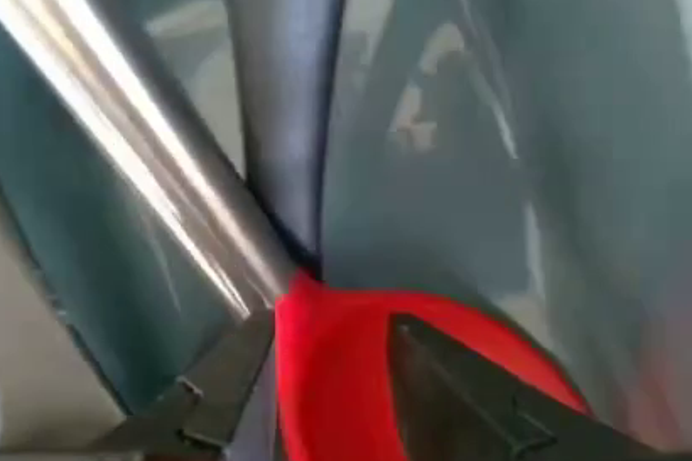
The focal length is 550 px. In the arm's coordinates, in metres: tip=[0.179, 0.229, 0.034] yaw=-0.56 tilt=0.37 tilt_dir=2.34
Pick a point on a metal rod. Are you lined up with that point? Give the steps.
Metal rod: at (102, 112)
Where the gripper would land: (350, 317)
Gap right in the image ≈ -0.039 m
Gap up in the image ≈ 0.044 m
Image right, in the arm's axes = (cos(yaw), sin(yaw)) = (cos(-0.56), sin(-0.56)) = (0.847, -0.531)
Image up, in the arm's axes = (-sin(yaw), cos(yaw)) = (0.531, 0.847)
Move = gap right * image right + gap up * image up = -0.039 * (0.847, -0.531) + 0.044 * (0.531, 0.847) = (-0.010, 0.058) m
New position = tip + move = (0.179, 0.229) + (-0.010, 0.058) = (0.169, 0.287) m
Length of the move = sqrt((-0.010)^2 + 0.058^2) = 0.059 m
Lined up (within 0.02 m)? 0.059 >= 0.02, so no
